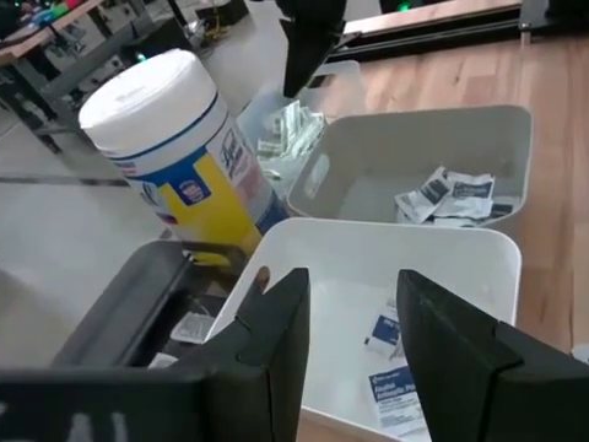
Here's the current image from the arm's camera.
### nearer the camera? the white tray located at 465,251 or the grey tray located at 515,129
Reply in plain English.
Of the white tray located at 465,251 and the grey tray located at 515,129, nearest the camera position is the white tray.

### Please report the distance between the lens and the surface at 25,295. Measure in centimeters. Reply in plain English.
Along the camera's viewing axis, the surface at 25,295 is 220.8 centimeters out.

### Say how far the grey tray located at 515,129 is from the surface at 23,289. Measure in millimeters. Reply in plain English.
The distance separating the grey tray located at 515,129 and the surface at 23,289 is roughly 2590 millimeters.

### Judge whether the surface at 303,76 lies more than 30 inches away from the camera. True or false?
False

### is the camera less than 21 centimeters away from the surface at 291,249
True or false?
False

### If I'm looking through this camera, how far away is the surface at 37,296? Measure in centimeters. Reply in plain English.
The distance from the camera to the surface at 37,296 is 215.3 centimeters.

